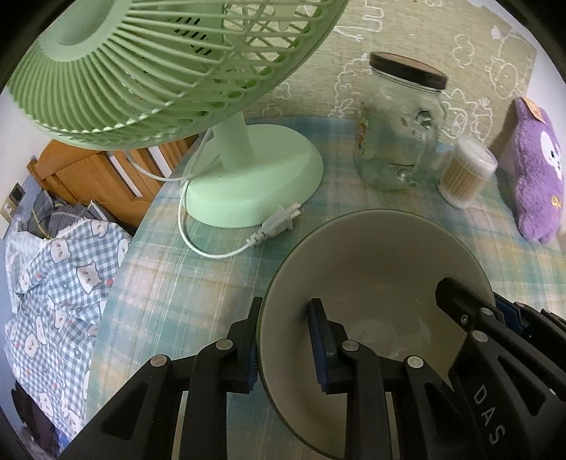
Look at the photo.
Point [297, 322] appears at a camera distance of 10.4 cm.
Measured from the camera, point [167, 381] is 5.6 cm away.
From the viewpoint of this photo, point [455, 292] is 9.2 cm away.
